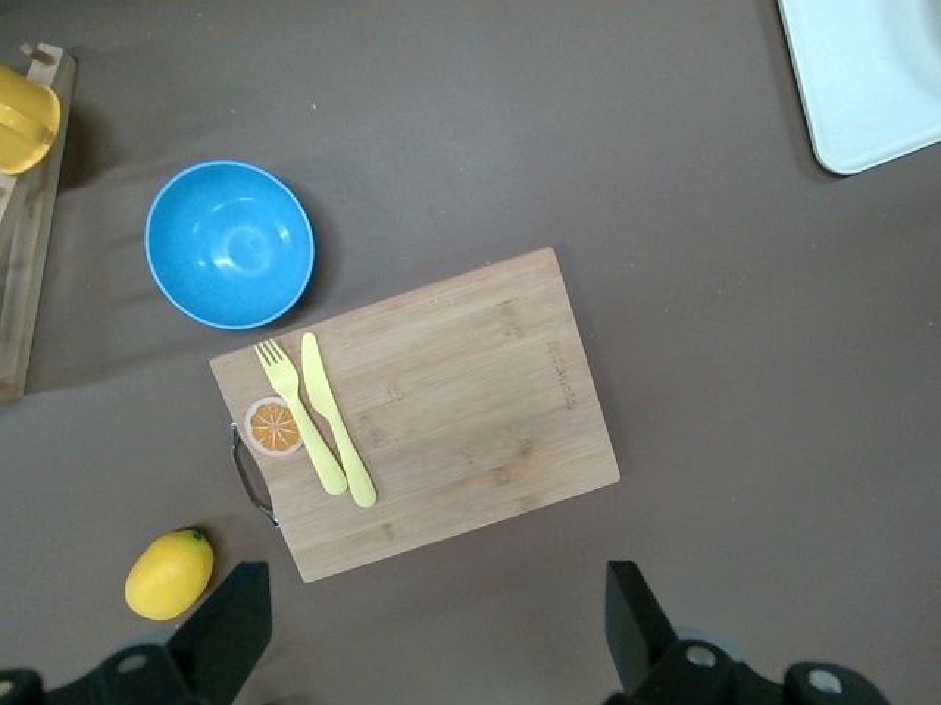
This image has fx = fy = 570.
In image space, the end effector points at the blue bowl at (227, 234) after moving up.
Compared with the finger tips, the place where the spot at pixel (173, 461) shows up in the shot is higher.
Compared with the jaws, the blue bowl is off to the left.
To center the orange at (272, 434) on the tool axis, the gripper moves 17.8 cm to the left and 3.9 cm down.
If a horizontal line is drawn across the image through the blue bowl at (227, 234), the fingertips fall below it.
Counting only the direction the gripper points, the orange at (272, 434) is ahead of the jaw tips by 35.9 cm.
